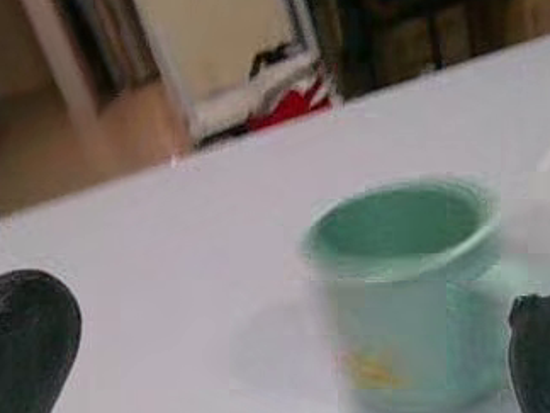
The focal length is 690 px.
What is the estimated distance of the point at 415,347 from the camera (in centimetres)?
29.5

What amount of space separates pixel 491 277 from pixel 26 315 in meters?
0.29

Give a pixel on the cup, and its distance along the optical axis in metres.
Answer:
[408, 291], 0.283 metres

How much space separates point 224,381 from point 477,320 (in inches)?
5.82

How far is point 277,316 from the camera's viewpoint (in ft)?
1.40

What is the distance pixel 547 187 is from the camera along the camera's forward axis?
1.207ft

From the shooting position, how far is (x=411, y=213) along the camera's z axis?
0.34 m

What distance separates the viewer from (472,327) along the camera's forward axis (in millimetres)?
304

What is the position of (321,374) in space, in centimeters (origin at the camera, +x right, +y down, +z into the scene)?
(2.4, 9.0, 36.6)

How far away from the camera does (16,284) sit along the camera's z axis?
8.9 cm

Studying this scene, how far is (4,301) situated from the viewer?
0.273ft

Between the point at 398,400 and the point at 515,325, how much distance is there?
21.8cm

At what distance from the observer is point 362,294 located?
286 millimetres

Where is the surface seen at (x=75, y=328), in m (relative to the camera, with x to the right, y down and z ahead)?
(-0.029, 0.018, 0.098)
